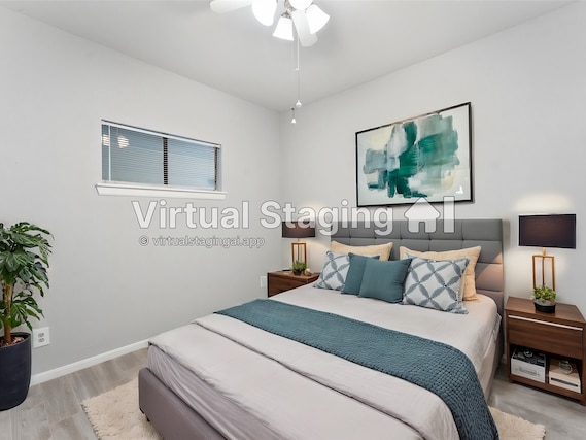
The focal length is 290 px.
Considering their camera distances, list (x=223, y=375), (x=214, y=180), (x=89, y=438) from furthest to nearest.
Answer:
1. (x=214, y=180)
2. (x=89, y=438)
3. (x=223, y=375)

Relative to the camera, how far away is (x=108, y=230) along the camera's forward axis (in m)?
2.72

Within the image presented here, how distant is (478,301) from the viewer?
2351 millimetres

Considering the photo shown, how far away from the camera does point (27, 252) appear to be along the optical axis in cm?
202

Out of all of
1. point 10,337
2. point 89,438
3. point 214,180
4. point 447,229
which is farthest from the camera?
point 214,180

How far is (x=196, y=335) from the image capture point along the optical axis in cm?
182

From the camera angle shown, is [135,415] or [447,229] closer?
[135,415]

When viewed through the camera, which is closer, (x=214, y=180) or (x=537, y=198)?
(x=537, y=198)

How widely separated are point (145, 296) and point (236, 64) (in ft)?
8.28

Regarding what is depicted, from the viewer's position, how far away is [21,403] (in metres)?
2.07

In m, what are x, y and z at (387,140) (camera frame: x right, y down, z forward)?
(1.04, -0.86, 3.18)

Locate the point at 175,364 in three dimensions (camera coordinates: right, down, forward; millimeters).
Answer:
(-641, 789, 1609)

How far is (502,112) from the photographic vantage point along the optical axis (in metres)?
2.50

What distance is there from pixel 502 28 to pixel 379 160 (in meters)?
1.48

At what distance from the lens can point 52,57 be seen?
2406 millimetres

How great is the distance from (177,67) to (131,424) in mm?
3099

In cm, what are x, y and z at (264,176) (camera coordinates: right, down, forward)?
(-40, -61, 415)

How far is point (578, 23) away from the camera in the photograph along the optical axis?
2.17 meters

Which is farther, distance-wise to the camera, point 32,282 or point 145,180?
point 145,180

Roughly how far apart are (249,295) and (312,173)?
6.04 feet

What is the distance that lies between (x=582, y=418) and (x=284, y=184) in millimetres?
3637

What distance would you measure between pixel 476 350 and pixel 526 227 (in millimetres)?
1090

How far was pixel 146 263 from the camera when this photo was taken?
117 inches
